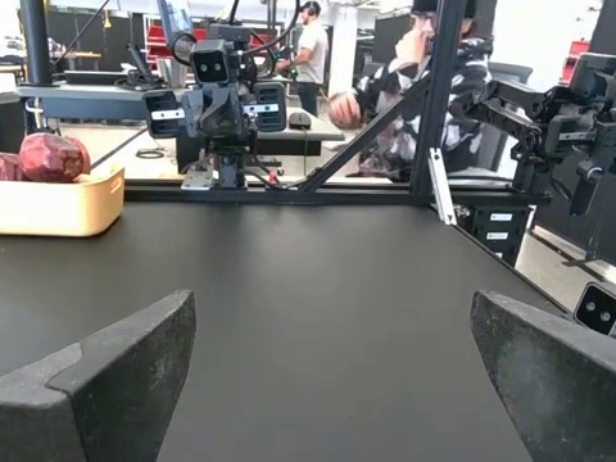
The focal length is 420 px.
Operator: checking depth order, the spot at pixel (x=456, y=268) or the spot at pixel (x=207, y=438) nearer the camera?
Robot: spot at pixel (x=207, y=438)
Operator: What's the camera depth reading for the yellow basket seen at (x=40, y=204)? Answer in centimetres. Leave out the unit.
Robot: 52.3
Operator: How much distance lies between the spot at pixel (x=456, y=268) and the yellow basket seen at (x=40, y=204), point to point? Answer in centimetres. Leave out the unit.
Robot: 55.1
